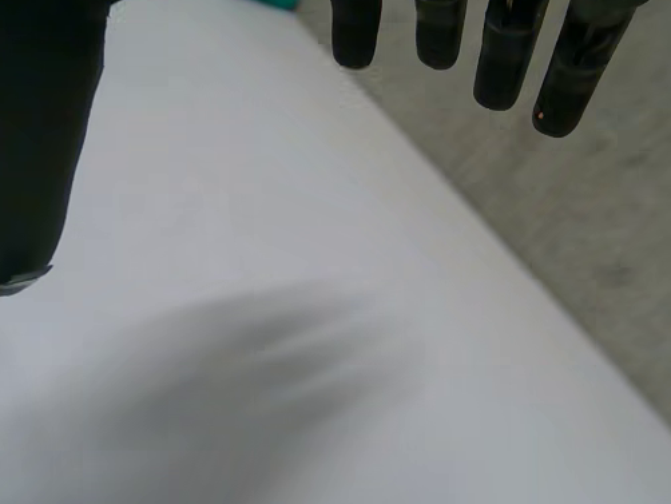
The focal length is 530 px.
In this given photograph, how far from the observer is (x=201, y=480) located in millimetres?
212

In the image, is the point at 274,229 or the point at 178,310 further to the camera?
the point at 274,229

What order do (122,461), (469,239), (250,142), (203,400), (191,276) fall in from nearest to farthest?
(122,461)
(203,400)
(191,276)
(250,142)
(469,239)

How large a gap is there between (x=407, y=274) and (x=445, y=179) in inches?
11.00

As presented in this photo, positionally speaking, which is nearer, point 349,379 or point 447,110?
point 349,379

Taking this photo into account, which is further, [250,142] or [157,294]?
[250,142]

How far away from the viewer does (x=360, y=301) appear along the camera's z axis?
1.193ft

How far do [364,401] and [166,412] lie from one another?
0.381 feet

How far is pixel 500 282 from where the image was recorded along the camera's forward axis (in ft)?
1.782

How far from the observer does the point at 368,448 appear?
275 mm

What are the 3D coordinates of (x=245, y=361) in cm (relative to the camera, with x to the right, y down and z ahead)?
(-4.6, 5.6, 26.8)

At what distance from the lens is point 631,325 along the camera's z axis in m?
0.560

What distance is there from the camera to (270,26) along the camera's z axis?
0.689 m

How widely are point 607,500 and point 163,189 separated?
1.229 feet

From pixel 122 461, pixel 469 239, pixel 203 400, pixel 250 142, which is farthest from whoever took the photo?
pixel 469 239

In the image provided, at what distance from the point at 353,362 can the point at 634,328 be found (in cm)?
39.3

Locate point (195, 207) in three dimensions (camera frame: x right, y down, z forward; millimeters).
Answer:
(-87, -28, 330)

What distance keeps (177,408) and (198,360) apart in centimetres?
2.9

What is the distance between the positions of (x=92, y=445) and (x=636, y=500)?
39.7cm

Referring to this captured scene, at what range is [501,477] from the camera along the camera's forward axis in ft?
1.056

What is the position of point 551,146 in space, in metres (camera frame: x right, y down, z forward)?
(0.243, -0.119, 0.591)

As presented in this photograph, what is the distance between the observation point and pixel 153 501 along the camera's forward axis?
0.196 meters

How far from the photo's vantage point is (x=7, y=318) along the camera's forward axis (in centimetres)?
21.2
